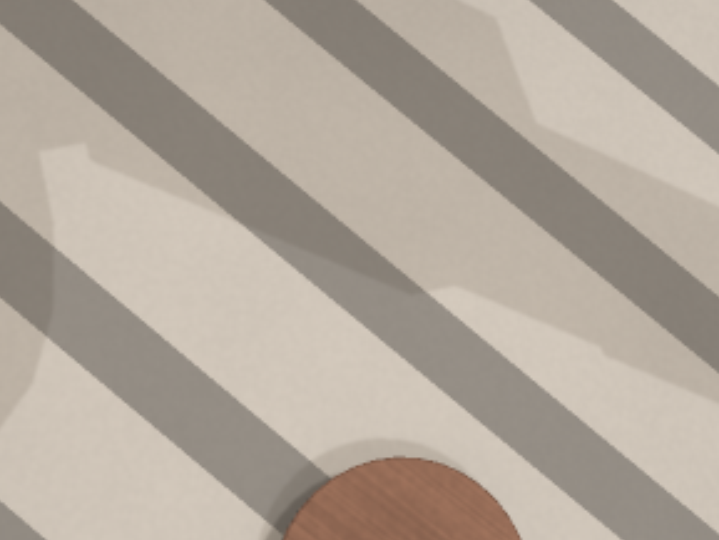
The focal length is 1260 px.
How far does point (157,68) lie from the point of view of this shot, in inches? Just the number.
4.8

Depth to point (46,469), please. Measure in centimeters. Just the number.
11.0

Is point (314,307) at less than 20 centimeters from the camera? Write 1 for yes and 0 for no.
1

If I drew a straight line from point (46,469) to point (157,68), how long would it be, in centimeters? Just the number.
3.9

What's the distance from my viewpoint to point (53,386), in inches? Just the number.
4.4

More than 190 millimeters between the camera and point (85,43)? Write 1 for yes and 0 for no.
0

